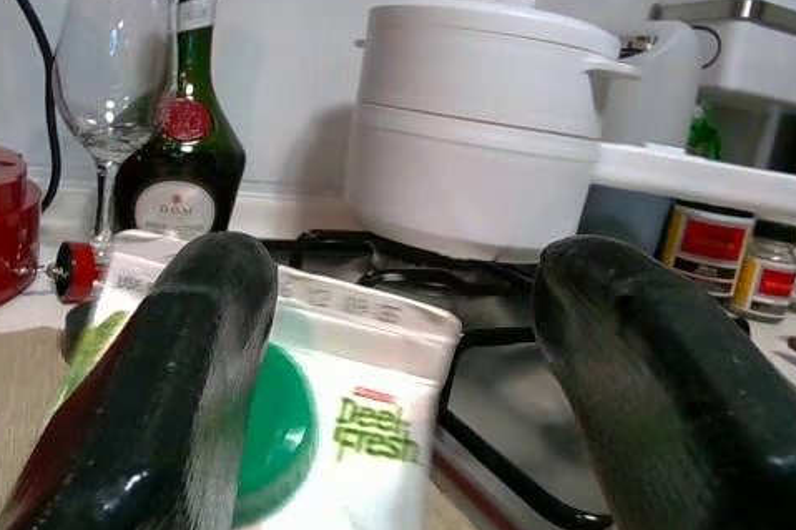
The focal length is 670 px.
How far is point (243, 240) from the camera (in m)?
0.098
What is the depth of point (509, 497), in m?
0.257
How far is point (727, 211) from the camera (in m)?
0.611
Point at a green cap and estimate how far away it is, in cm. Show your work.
Position in the image: (280, 432)
Edge pixels: (268, 514), (293, 360)
Size in the image = √((293 - 268)² + (514 - 360)²) = 156 px
Actual size ≈ 2.9 cm
Depth = focal length · actual size / size in the image = 670 · 2.9 / 156 = 12.5 cm
